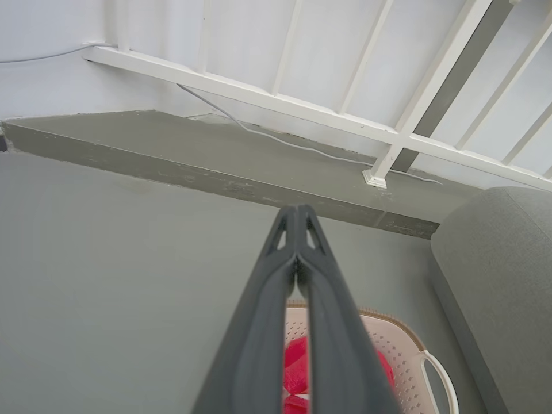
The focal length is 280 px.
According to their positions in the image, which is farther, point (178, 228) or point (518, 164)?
point (518, 164)

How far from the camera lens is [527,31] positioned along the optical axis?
766 millimetres

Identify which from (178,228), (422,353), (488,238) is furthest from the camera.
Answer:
(178,228)

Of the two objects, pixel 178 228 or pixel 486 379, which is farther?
pixel 178 228

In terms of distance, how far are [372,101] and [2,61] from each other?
3.377ft

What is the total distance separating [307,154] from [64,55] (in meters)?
0.696

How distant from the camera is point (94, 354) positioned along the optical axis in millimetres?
445

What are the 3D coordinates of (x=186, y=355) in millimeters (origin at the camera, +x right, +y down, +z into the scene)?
(-151, 249, 481)

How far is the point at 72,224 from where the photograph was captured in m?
0.599

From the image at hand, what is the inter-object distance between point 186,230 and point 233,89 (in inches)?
14.83

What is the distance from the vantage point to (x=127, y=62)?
2.241ft

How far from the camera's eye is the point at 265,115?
1.019 metres

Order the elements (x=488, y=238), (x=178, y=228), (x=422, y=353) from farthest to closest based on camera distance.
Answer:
(x=178, y=228), (x=488, y=238), (x=422, y=353)

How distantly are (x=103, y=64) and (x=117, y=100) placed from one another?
0.360 feet

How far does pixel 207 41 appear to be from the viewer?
2.245 ft

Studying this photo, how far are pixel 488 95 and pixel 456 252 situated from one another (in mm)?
657

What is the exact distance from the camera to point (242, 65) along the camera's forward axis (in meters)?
0.914

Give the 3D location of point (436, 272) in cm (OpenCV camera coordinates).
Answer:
(38.5, 15.8, 66.1)

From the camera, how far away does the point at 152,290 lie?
54.6 cm

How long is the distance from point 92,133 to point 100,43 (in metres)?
0.220

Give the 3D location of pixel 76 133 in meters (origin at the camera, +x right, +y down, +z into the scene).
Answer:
(-0.499, -0.185, 0.698)

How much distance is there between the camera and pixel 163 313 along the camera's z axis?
521 mm

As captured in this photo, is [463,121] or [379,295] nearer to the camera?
[379,295]
